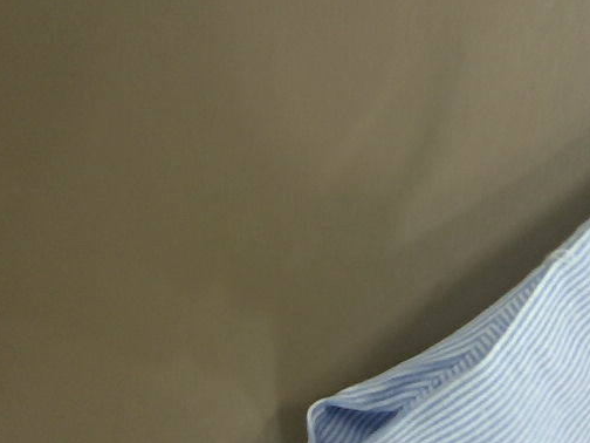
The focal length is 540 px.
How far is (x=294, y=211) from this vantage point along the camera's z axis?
0.22 meters

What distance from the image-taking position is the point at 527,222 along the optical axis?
9.00 inches

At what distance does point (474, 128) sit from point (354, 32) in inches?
2.55

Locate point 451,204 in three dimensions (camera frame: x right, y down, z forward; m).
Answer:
(0.065, -0.007, 0.226)

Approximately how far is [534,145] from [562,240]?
42 millimetres

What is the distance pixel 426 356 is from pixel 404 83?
4.41 inches

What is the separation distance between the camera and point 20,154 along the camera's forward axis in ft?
0.69

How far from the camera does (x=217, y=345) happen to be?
0.700ft

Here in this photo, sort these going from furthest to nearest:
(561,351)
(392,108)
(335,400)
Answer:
(392,108) → (561,351) → (335,400)

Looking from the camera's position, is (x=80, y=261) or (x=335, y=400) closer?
(x=335, y=400)

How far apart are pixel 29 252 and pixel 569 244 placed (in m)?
0.21

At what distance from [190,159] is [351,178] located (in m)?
0.07

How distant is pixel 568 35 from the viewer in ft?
0.78

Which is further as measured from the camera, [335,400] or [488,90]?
[488,90]

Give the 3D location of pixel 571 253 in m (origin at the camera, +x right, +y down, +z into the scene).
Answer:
(0.105, 0.012, 0.207)

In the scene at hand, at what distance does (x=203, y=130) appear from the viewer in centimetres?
21.9

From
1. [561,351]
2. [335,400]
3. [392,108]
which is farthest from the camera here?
[392,108]

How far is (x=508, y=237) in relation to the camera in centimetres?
22.7

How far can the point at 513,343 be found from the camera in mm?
190

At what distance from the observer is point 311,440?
16.3 centimetres

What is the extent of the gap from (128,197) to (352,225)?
0.09 meters

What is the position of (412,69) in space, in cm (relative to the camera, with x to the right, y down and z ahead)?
(4.9, -6.4, 22.9)
